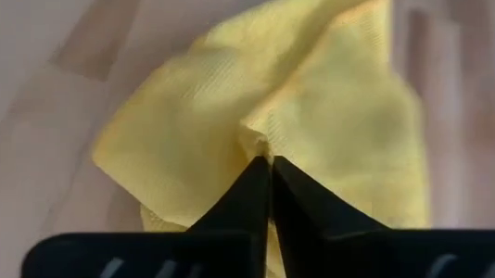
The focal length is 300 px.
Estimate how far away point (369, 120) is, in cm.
16.7
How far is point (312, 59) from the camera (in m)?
0.166
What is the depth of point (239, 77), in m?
0.156
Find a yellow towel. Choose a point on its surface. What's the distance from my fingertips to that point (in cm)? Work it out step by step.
Where the fingertips would meet: at (270, 169), depth: about 10.9 cm
Yellow towel: at (282, 87), depth: about 15.9 cm
Forward = object depth - fingertip depth = 15.9 - 10.9 = 5.0 cm
Right of the fingertips: about 1.1 cm
Down from the fingertips: about -3.4 cm
Total distance = sqrt(forward^2 + right^2 + down^2) = sqrt(5.0^2 + 1.1^2 + (-3.4)^2) = 6.1 cm
